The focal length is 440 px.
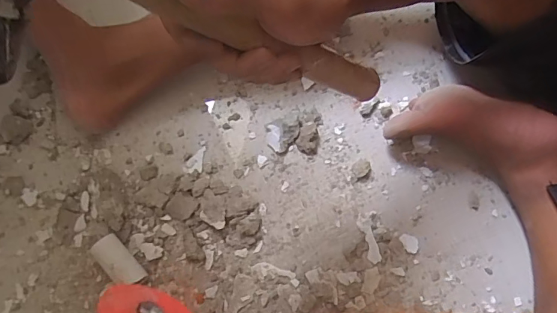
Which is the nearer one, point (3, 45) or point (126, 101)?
point (3, 45)

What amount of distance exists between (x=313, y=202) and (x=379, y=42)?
0.751ft

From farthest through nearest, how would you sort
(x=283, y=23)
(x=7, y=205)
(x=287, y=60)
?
1. (x=7, y=205)
2. (x=287, y=60)
3. (x=283, y=23)

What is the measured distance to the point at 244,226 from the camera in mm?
492

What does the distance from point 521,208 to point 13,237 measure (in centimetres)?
58.0

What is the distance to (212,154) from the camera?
534 millimetres

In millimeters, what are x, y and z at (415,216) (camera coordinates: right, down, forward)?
(161, 71, 508)

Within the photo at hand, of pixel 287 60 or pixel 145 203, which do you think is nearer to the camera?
pixel 287 60

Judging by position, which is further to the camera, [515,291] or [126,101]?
[126,101]

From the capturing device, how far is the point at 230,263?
0.497m

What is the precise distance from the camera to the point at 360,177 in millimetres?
521

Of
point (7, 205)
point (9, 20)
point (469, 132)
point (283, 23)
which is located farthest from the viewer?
point (7, 205)

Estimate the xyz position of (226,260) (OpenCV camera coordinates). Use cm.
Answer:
(-5.9, 11.9, 49.7)

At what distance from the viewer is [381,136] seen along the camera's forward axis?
53.6 centimetres

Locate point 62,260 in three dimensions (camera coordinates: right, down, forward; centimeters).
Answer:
(-25.1, 12.1, 50.6)

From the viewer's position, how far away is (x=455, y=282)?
0.487 meters

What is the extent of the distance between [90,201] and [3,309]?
15.1 centimetres

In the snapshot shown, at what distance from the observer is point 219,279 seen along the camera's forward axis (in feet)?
1.614

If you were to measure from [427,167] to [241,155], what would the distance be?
226mm

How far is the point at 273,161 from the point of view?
0.531 m

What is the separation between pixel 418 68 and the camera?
563 millimetres

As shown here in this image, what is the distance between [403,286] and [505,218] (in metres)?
0.146

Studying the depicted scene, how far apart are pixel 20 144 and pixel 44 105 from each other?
5.7 centimetres
